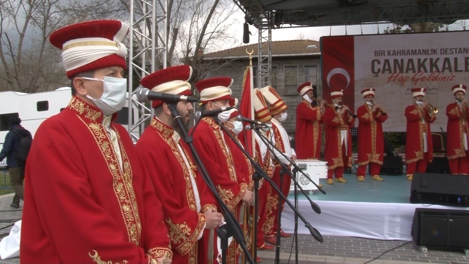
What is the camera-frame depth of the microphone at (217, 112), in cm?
286.1
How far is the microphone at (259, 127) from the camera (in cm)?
407.4
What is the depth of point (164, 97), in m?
2.48
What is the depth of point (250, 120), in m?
3.86
